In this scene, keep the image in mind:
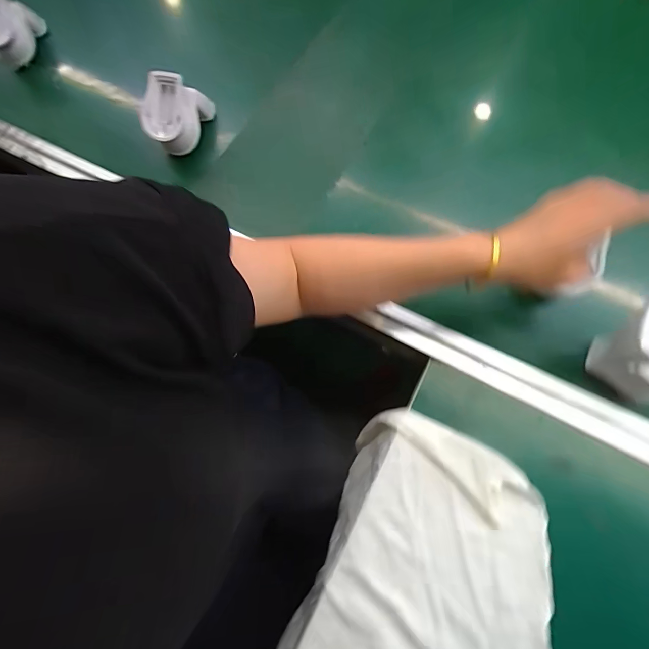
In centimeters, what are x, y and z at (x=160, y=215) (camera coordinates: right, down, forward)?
(-10.1, -6.7, 21.3)

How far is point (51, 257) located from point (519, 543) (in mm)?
452

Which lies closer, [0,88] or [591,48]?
[0,88]

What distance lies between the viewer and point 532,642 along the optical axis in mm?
326

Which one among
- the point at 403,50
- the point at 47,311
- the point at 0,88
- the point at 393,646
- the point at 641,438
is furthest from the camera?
the point at 403,50

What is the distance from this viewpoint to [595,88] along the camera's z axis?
3.230 ft

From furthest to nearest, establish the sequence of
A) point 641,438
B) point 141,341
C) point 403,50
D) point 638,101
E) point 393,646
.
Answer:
point 638,101 > point 403,50 > point 641,438 > point 393,646 > point 141,341

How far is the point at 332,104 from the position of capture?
108.5 centimetres

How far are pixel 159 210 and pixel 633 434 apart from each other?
51.4cm

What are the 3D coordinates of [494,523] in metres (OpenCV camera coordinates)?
(0.175, 0.206, 0.358)

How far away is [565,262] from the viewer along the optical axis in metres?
0.325

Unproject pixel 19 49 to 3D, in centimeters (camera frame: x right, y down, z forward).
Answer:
(-51.4, -46.3, 58.1)

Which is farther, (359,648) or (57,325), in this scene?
(359,648)

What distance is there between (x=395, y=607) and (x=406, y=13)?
1.068 m

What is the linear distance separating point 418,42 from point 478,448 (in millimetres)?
947

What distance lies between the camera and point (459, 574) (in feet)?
1.134

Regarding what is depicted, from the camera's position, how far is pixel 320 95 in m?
1.029

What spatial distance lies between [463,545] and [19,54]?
38.70 inches

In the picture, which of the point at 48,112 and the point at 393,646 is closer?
the point at 393,646

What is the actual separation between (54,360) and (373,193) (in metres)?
1.273

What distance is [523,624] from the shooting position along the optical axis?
331 millimetres

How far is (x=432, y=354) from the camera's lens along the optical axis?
1.399 feet

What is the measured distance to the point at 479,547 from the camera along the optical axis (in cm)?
35.4
